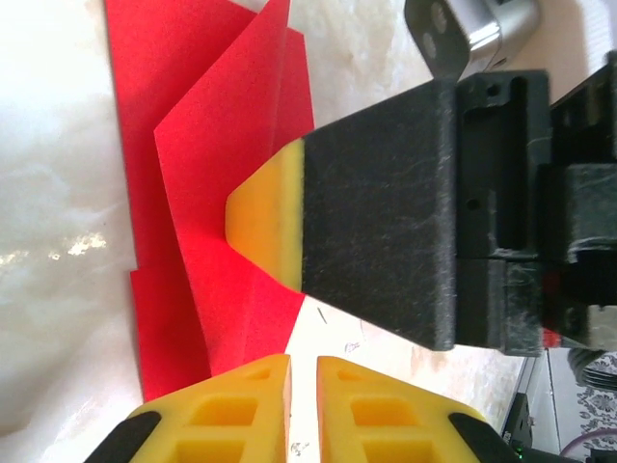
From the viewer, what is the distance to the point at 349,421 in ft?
0.20

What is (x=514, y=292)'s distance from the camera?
0.08 metres

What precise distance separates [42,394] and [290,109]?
0.13m

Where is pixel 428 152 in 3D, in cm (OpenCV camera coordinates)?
(2.5, -1.6, 7.4)

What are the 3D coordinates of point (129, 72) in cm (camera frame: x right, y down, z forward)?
(-5.1, -4.8, 11.2)

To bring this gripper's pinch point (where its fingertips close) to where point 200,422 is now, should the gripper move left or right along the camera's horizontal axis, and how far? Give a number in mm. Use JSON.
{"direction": "left", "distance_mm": 19}

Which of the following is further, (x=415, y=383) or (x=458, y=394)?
(x=458, y=394)

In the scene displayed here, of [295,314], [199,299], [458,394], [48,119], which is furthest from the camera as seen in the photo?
[458,394]

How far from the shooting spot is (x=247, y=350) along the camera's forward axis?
141 mm

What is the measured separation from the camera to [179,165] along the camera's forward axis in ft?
0.40

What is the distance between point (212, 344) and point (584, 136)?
11.7 centimetres

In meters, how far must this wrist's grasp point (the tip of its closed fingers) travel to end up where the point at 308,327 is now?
0.07

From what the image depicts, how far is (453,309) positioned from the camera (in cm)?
7.4

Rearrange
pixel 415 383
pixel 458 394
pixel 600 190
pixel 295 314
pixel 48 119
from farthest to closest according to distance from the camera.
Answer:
pixel 458 394
pixel 415 383
pixel 295 314
pixel 48 119
pixel 600 190

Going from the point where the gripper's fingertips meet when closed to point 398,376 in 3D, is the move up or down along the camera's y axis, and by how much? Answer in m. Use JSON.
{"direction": "down", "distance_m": 0.052}

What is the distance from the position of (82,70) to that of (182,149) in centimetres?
3.4

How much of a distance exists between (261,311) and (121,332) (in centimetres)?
5.4

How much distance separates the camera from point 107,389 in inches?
4.04

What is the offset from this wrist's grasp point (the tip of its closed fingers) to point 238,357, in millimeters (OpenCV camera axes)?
(-24, 10, 44)

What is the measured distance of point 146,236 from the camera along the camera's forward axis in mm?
114

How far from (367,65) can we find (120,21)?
15.0 cm

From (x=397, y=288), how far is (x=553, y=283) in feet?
0.11

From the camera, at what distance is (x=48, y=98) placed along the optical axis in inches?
3.77

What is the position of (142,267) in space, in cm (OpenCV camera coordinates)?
(-4.7, 1.0, 11.2)

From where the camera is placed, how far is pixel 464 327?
0.08 metres

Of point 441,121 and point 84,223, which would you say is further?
point 84,223
